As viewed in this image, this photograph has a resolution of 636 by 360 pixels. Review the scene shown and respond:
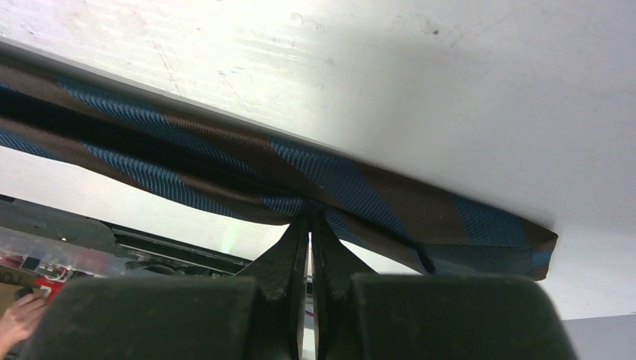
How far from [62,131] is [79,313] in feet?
0.375

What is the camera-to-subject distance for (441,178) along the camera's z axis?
0.104 m

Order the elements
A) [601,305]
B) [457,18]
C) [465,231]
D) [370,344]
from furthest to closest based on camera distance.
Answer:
[601,305], [465,231], [457,18], [370,344]

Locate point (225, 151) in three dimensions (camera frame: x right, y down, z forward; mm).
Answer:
(-31, -10, 111)

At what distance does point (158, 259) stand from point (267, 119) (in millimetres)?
292

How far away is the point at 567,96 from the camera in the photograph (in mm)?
67

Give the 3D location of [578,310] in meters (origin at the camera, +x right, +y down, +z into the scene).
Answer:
(0.163, 0.081, 0.199)

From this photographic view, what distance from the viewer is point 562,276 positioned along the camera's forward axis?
0.156m

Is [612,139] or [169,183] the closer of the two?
[612,139]

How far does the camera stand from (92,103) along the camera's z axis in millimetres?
102

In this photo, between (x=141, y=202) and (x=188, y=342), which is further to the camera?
(x=141, y=202)

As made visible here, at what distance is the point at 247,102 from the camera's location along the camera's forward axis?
91 millimetres

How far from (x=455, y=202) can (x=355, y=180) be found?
0.035 m

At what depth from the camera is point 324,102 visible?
85 millimetres

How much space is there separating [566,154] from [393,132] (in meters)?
0.044

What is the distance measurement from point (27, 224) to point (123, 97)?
14.44 inches

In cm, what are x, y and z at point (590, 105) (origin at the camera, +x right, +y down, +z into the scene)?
(5.8, -1.6, 6.8)

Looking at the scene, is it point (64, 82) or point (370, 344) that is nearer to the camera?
point (370, 344)

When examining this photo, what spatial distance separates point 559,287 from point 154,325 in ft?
0.678

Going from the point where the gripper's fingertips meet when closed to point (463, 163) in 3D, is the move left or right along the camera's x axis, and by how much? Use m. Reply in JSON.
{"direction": "right", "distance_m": 0.046}

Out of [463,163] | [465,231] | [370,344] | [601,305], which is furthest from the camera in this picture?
[601,305]

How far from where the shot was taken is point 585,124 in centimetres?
7.3

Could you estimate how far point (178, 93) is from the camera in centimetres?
9.5

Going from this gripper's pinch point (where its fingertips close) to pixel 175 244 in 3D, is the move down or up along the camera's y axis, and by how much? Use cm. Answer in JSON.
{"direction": "down", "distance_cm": 4.2}

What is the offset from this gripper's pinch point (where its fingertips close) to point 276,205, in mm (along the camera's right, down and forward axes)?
(-13, -8, -15)

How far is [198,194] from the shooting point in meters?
0.134

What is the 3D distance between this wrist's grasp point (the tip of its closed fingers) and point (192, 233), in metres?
0.138
